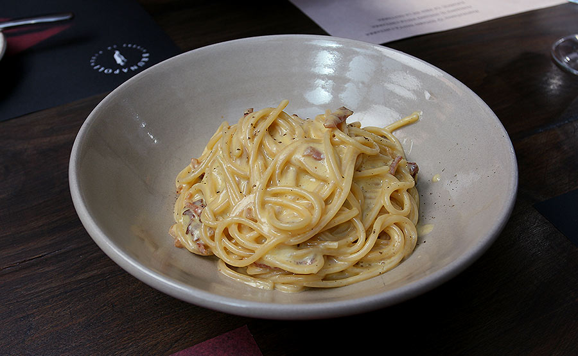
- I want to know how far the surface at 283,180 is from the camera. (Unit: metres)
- 0.394 metres
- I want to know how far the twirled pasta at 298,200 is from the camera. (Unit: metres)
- 0.387 metres
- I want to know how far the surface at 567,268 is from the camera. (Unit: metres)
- 0.397 metres
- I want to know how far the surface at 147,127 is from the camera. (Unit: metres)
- 0.438 metres
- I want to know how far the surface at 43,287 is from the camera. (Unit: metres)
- 0.388 metres
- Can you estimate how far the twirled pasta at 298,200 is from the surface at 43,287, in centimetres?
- 14.4 centimetres
